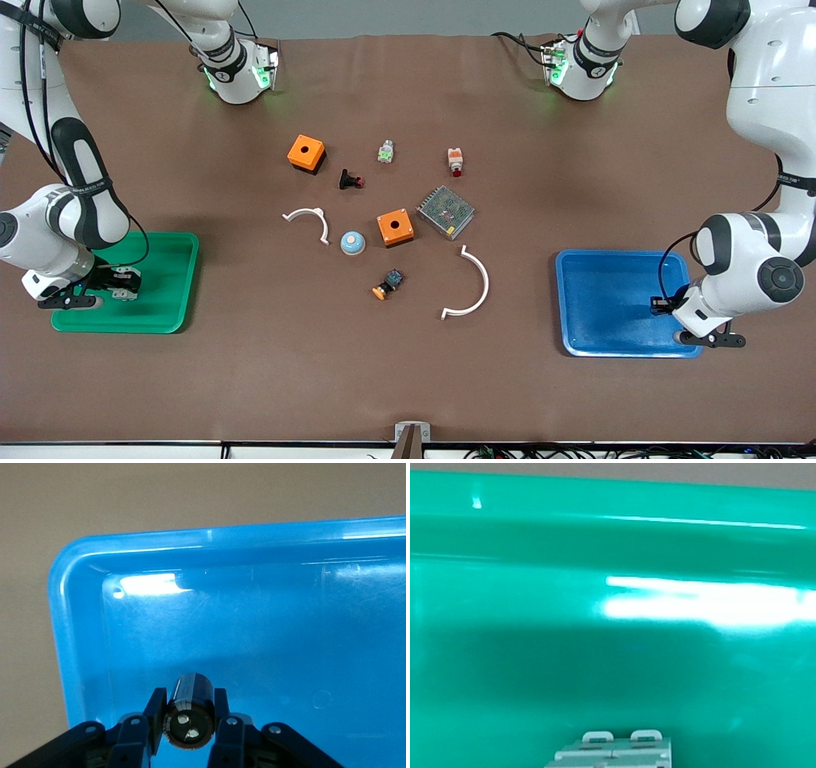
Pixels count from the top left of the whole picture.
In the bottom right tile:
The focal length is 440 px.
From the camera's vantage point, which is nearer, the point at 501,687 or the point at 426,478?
the point at 426,478

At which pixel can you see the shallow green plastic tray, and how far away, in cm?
[646, 504], 13.5 cm

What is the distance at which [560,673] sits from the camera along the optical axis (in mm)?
167

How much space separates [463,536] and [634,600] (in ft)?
0.207

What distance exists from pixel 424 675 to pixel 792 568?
14.2 cm

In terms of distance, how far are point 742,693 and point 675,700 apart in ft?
0.083

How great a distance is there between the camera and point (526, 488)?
0.138m

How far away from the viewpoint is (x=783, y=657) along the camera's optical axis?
159 mm

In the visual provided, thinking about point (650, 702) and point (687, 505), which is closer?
point (687, 505)

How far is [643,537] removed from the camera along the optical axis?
5.66 inches

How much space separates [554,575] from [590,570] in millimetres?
13

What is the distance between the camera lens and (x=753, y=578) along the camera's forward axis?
161 millimetres

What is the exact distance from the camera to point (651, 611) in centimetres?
16.4

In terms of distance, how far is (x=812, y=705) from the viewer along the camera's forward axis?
0.158 m

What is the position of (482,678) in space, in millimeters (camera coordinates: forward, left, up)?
(169, 49, -24)

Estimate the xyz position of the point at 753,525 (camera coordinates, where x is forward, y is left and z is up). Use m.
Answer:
(0.132, -0.043, 0.027)

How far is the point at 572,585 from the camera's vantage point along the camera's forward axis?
0.167 metres
